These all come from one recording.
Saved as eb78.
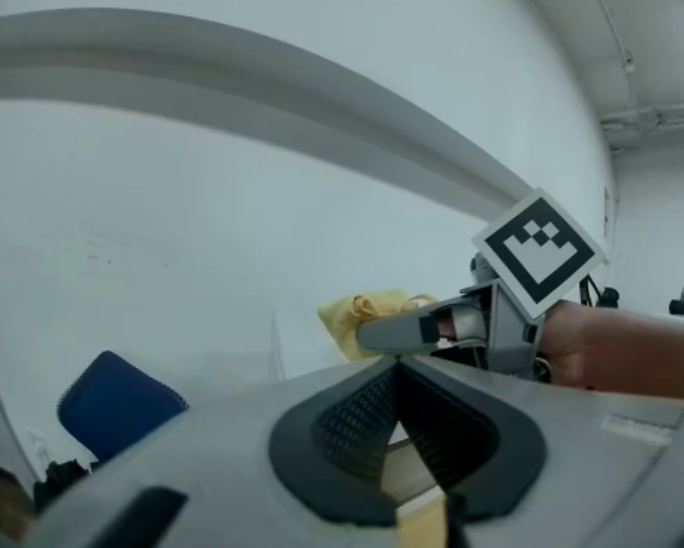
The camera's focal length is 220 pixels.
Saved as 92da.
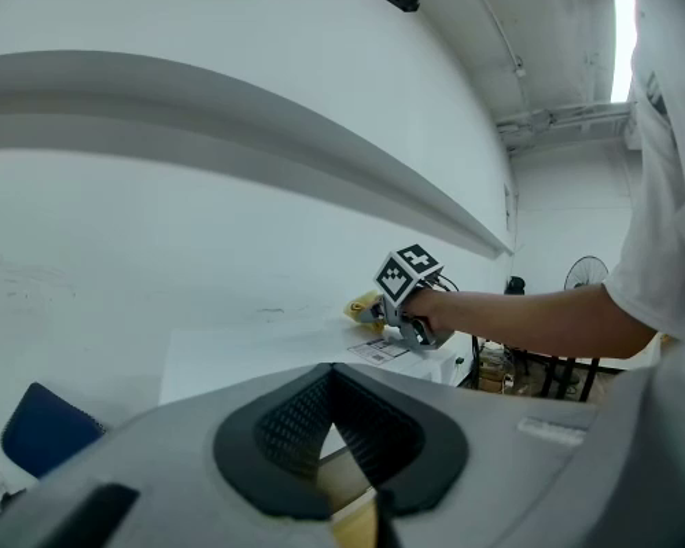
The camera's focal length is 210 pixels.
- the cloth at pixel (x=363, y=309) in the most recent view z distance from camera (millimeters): 419
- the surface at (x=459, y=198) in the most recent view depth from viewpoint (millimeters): 935
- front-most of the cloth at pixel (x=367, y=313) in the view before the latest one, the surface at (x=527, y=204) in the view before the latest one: surface at (x=527, y=204) in the view before the latest one
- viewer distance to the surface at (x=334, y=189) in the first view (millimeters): 571
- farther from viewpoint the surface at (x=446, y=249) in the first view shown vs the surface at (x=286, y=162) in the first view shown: surface at (x=446, y=249) in the first view shown
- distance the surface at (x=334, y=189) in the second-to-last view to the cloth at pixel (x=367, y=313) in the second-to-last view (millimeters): 460
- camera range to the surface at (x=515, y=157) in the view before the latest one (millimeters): 569
